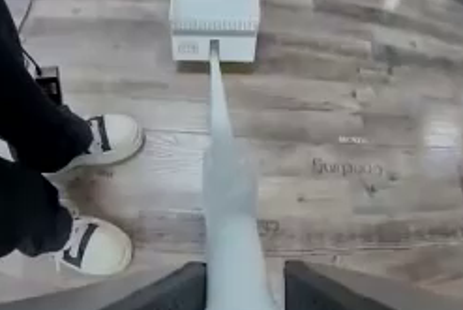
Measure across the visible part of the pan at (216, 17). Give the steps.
Real size ≈ 23.4 cm
Opposite edges: (169, 18), (259, 18)
Size in the image = 259 − 169 = 90 px
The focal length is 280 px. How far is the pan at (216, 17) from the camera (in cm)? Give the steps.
Distance = focal length × real size / size in the image = 280 × 23.4 / 90 = 72.8 cm
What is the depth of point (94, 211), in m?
0.59
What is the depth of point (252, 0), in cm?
69.9
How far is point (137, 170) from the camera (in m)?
0.64
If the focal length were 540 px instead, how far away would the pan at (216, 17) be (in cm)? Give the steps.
Distance = focal length × real size / size in the image = 540 × 23.4 / 90 = 140.4 cm
